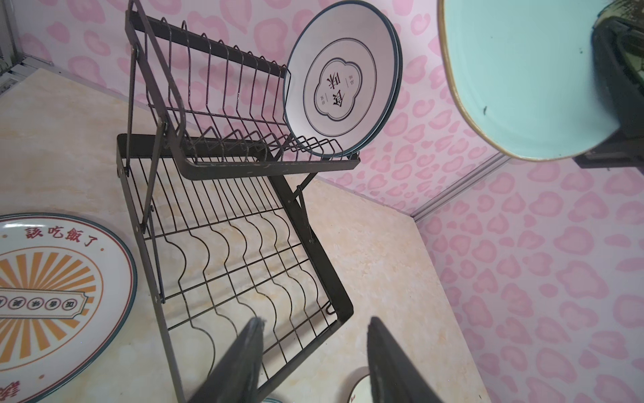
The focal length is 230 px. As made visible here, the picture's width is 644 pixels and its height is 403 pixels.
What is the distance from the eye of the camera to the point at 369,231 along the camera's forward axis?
70.8 cm

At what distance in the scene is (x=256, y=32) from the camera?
1.471ft

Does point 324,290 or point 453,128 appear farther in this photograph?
point 453,128

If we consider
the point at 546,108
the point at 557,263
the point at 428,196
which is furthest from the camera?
the point at 428,196

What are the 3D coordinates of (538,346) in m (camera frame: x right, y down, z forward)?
(0.600, 0.364, 0.599)

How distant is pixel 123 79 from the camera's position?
475mm

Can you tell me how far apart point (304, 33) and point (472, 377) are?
0.867m

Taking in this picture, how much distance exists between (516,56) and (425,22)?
41.0cm

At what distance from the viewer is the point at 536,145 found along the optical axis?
170 mm

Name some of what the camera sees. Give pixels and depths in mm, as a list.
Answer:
- quatrefoil plate (343, 83): 345 mm

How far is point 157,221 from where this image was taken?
38.2 centimetres

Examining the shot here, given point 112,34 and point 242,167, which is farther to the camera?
point 112,34

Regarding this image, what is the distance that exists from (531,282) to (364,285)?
0.504 metres

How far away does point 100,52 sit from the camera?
0.437m

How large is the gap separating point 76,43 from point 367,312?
2.569 feet

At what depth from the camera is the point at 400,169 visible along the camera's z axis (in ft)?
2.554

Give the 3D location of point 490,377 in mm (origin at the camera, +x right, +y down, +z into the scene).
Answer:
(521, 488, 662)

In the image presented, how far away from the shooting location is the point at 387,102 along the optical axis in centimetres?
29.2
